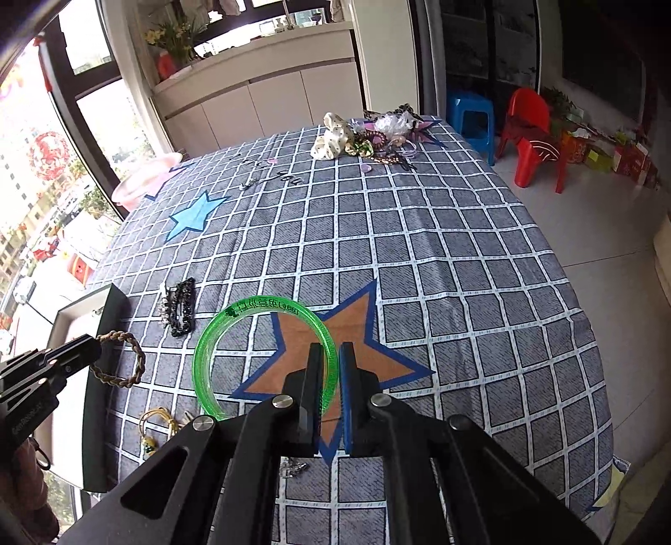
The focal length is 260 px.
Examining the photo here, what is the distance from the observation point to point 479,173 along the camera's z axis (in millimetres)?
323

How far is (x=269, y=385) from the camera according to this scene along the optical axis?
0.200 metres

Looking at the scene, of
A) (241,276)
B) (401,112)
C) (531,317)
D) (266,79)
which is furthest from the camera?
(266,79)

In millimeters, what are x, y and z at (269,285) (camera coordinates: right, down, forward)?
(-60, -1, 260)

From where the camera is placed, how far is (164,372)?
220mm

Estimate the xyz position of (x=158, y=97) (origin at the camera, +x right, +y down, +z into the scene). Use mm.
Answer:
(-950, -1057, 907)

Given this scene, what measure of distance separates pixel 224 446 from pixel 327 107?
147.5 centimetres

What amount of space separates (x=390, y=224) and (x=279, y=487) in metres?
0.280

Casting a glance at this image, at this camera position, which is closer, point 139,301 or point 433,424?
point 433,424

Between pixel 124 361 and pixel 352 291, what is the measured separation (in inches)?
11.28

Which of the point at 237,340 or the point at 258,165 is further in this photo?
the point at 258,165

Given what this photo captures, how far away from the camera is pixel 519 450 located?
0.126m

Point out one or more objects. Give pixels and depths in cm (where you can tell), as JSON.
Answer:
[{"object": "clear green bangle", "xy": [235, 323]}, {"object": "orange star", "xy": [357, 331], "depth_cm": 21.4}]

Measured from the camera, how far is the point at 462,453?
1.94 inches

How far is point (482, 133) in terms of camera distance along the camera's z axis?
115.2cm

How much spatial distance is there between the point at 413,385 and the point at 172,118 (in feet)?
5.435

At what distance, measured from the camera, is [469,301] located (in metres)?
0.208

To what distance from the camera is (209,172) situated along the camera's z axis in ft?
1.576
